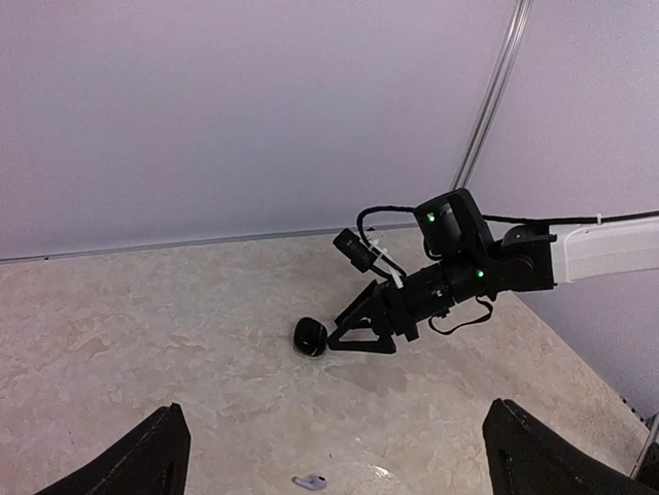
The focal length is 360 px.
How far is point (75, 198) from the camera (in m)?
0.472
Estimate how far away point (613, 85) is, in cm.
53.3
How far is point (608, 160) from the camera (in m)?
0.577
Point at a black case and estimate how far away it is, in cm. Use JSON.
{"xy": [310, 336], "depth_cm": 46.1}
